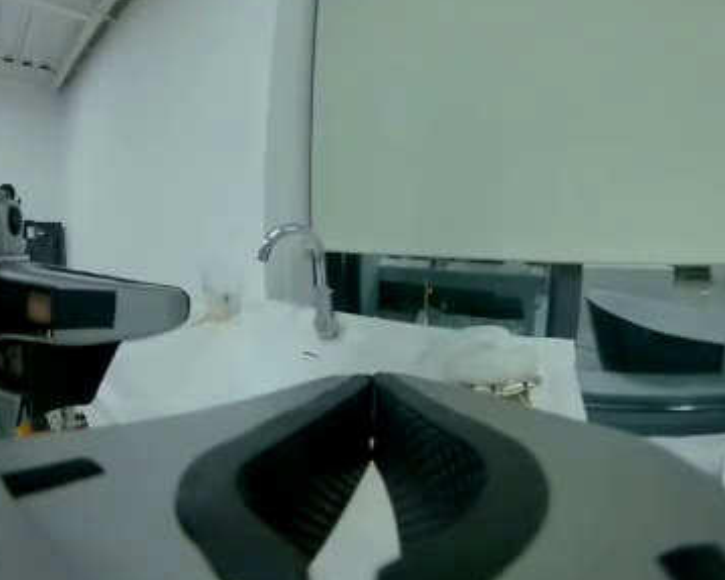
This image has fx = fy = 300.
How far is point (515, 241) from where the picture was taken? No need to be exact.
69cm from the camera.
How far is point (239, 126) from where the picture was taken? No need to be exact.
81cm from the camera.
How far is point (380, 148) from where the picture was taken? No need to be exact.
80cm from the camera.
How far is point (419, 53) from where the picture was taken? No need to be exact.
67cm from the camera.
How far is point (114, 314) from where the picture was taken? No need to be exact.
14cm from the camera.
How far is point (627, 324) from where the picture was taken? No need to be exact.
106cm from the camera.
